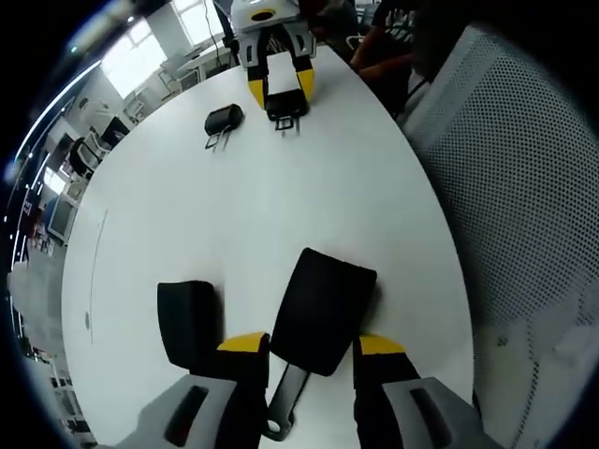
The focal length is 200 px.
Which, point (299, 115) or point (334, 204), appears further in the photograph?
point (299, 115)

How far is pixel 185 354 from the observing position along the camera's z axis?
11.3 centimetres

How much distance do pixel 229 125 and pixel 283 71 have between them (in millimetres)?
198

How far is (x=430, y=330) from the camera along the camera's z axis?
0.11m

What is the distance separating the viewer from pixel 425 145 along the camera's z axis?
0.582 ft

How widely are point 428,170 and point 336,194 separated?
0.386 feet

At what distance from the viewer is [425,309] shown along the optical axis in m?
0.12

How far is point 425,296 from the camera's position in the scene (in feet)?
0.41

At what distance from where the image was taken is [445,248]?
0.435 ft

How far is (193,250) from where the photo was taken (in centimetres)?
17.0

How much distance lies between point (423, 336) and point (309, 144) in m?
0.20

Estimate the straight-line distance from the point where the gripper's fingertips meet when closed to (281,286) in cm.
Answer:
4.3

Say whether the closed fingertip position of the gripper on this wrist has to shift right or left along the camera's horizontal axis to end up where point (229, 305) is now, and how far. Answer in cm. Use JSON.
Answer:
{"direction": "left", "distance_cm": 6.6}

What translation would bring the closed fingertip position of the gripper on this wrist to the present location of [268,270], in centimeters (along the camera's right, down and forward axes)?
(-3.4, -3.3, 3.5)

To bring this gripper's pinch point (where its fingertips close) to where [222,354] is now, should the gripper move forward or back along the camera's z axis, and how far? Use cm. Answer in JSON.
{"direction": "back", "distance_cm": 4.3}

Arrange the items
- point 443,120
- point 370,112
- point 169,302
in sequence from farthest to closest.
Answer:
point 370,112 → point 443,120 → point 169,302

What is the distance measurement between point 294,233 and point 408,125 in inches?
7.39

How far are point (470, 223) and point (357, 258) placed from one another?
0.12m

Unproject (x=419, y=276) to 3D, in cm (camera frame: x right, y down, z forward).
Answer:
(8.4, 2.9, 13.0)

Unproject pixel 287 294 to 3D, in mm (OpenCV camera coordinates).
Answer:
(-12, 33, 113)

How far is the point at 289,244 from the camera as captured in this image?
15.6cm

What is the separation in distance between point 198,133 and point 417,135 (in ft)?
1.02

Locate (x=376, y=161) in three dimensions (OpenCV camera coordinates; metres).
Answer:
(0.066, -0.073, 0.171)

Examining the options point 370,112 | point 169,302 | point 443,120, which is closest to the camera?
point 169,302

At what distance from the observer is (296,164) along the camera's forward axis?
185 mm

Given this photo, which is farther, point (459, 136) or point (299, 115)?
point (299, 115)

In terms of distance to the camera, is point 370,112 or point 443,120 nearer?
point 443,120
